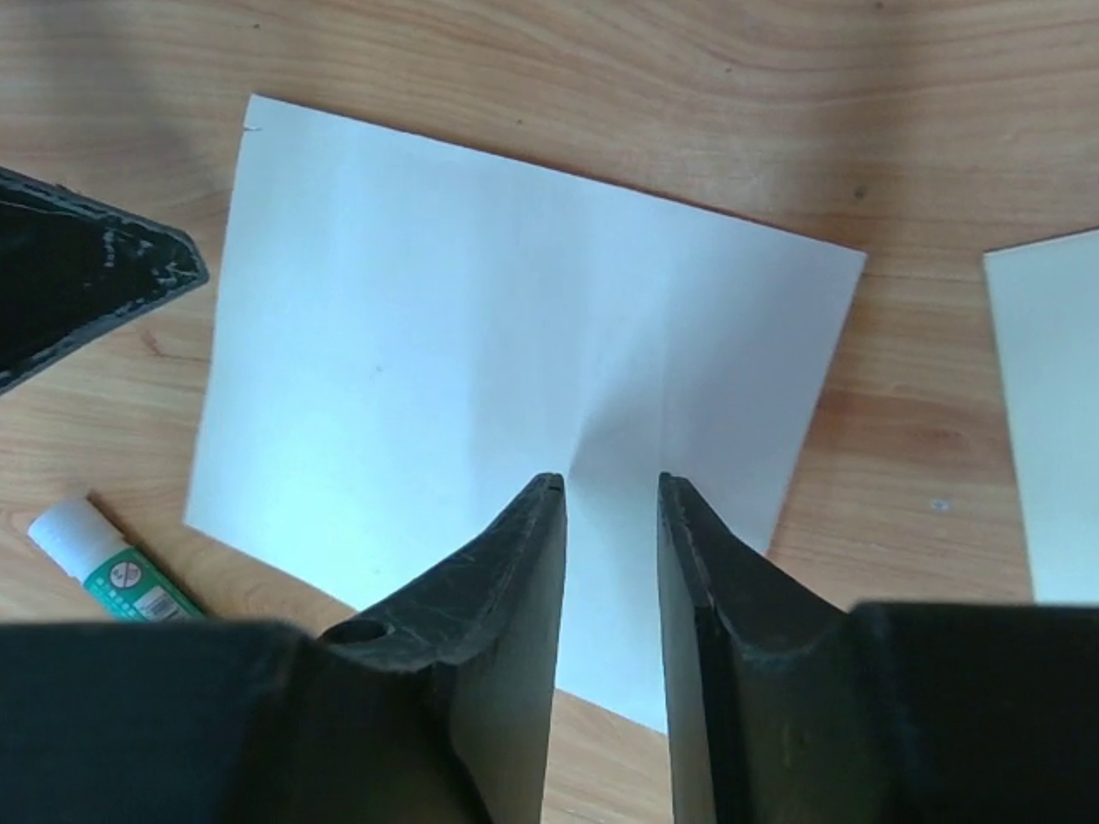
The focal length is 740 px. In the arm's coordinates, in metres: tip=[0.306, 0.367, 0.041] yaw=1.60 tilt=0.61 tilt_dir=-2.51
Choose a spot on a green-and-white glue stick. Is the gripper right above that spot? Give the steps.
Green-and-white glue stick: pixel (73, 532)
Spot straight below the gripper: (625, 446)
Gap right in the picture ≈ -0.197 m
Gap up in the picture ≈ -0.058 m
Picture right, in the arm's axes = (cos(yaw), sin(yaw)) = (cos(1.60), sin(1.60)) = (-0.029, 1.000)
Picture up, in the arm's axes = (-sin(yaw), cos(yaw)) = (-1.000, -0.029)
Move = gap right · picture right + gap up · picture up = -0.197 · (-0.029, 1.000) + (-0.058) · (-1.000, -0.029) = (0.064, -0.195) m
New position = tip + move = (0.306, 0.367) + (0.064, -0.195) = (0.370, 0.172) m
Distance to move = √(0.064² + (-0.195)²) = 0.205 m
Lined up (within 0.02 m)? 0.205 ≥ 0.02, so no
